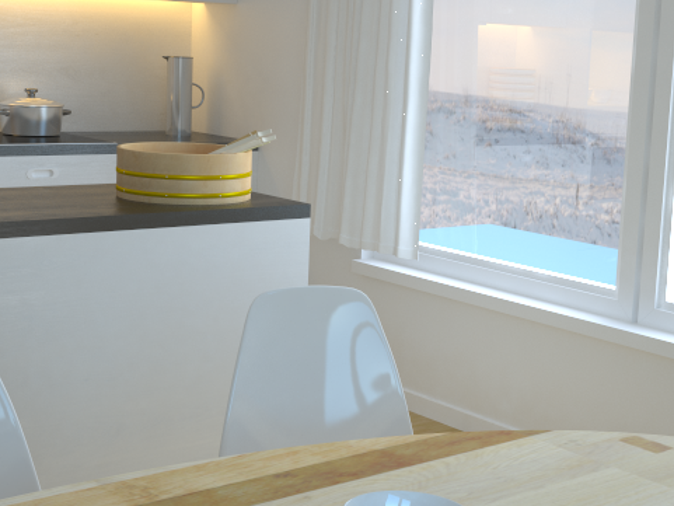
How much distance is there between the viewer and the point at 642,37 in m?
3.88

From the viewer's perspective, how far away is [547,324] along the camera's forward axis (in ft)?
13.7

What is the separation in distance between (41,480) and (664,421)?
1.89 m

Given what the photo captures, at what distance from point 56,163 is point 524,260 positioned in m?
1.90

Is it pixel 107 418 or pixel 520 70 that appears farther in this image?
pixel 520 70

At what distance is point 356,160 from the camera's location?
189 inches

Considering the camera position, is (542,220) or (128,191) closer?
(128,191)

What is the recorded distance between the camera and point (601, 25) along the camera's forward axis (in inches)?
160

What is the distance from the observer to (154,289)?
3264 mm

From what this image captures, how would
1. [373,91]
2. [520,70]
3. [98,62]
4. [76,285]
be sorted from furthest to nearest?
[98,62] > [373,91] > [520,70] > [76,285]

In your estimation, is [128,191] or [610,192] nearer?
[128,191]

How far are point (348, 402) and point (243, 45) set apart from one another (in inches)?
128

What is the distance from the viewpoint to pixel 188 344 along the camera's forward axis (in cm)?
335

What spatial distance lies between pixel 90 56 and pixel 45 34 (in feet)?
0.74

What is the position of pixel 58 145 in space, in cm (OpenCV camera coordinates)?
(-109, -43, 499)

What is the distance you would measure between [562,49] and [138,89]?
2335 millimetres

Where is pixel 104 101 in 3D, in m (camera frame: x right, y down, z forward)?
(-1.05, -0.69, 5.72)

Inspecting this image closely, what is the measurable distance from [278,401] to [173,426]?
2.85 feet

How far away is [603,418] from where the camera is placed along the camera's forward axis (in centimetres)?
406

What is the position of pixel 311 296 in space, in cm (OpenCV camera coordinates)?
(-5, 9, 260)

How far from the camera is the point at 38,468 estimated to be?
3.15m

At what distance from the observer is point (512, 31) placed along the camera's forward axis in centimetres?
439

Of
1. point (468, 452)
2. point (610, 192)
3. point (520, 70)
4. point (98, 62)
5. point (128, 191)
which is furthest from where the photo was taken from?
point (98, 62)
